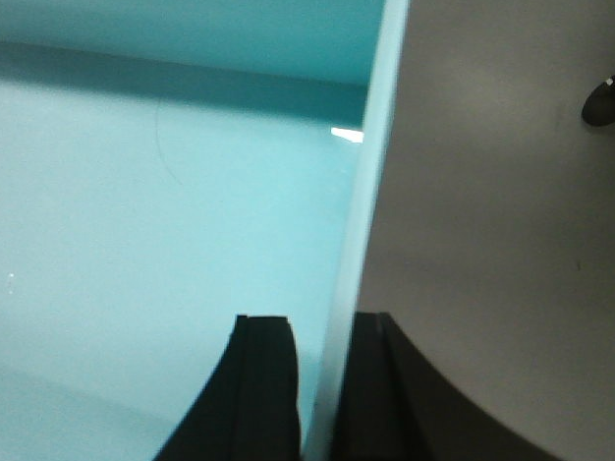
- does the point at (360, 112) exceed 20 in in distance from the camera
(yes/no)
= No
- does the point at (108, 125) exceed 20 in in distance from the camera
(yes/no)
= No
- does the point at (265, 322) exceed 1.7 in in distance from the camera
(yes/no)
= Yes
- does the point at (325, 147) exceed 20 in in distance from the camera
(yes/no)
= No
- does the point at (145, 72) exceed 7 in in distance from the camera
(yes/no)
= Yes
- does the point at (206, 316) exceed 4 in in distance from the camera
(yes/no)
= Yes
